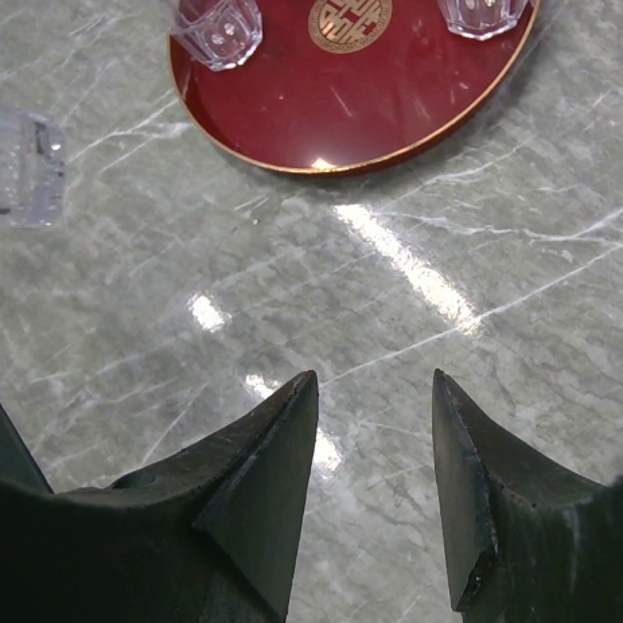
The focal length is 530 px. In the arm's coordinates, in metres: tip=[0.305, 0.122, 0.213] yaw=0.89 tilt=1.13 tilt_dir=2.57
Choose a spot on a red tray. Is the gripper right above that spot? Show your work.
Red tray: pixel (346, 101)
Spot straight below the gripper: (457, 423)
Gap right in the picture ≈ -0.078 m
Gap up in the picture ≈ 0.244 m
Picture right, in the arm's axes = (cos(yaw), sin(yaw)) = (cos(0.89), sin(0.89)) = (0.629, 0.777)
Picture up, in the arm's axes = (-sin(yaw), cos(yaw)) = (-0.777, 0.629)
Move = gap right * picture right + gap up * picture up = -0.078 * (0.629, 0.777) + 0.244 * (-0.777, 0.629) = (-0.239, 0.093) m
New position = tip + move = (0.305, 0.122) + (-0.239, 0.093) = (0.066, 0.215) m
Length of the move = sqrt((-0.239)^2 + 0.093^2) = 0.256 m
Lined up (within 0.02 m)? 0.256 >= 0.02, so no
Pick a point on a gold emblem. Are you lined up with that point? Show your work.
Gold emblem: pixel (343, 26)
Spot straight below the gripper: (457, 423)
Gap right in the picture ≈ -0.081 m
Gap up in the picture ≈ 0.314 m
Picture right, in the arm's axes = (cos(yaw), sin(yaw)) = (cos(0.89), sin(0.89)) = (0.629, 0.777)
Picture up, in the arm's axes = (-sin(yaw), cos(yaw)) = (-0.777, 0.629)
Move = gap right * picture right + gap up * picture up = -0.081 * (0.629, 0.777) + 0.314 * (-0.777, 0.629) = (-0.295, 0.135) m
New position = tip + move = (0.305, 0.122) + (-0.295, 0.135) = (0.010, 0.257) m
Length of the move = sqrt((-0.295)^2 + 0.135^2) = 0.324 m
Lined up (within 0.02 m)? 0.324 >= 0.02, so no
